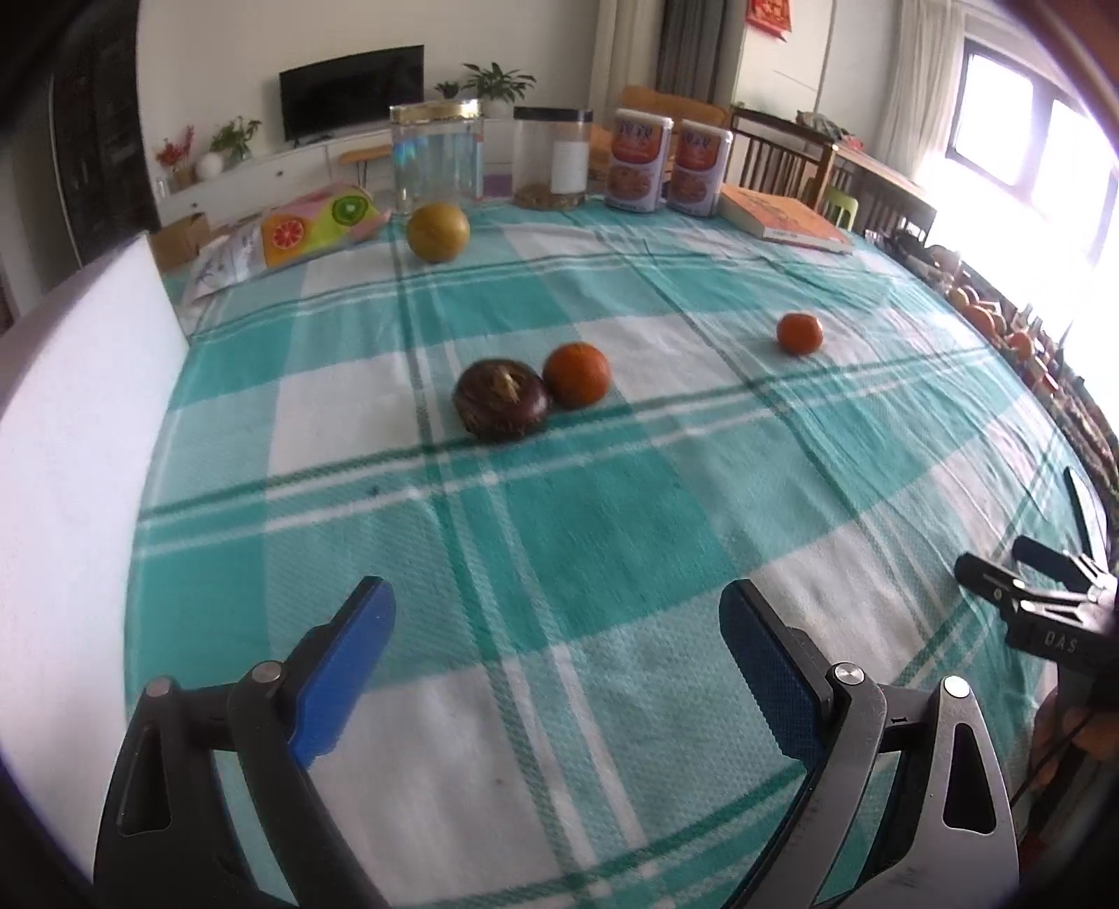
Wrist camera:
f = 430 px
How wide do my fingers need to spread to hold the dark brown mangosteen? Give it in centimeters. Roughly is fine. Reply in plain English. Approximately 4 cm.
If you stretched a string from the yellow-green fruit at x=438, y=231 straight to the teal-and-white checked tablecloth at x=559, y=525, how long would it be? Give it in centimeters. Roughly is fine. Reply in plain English. Close to 24 cm.
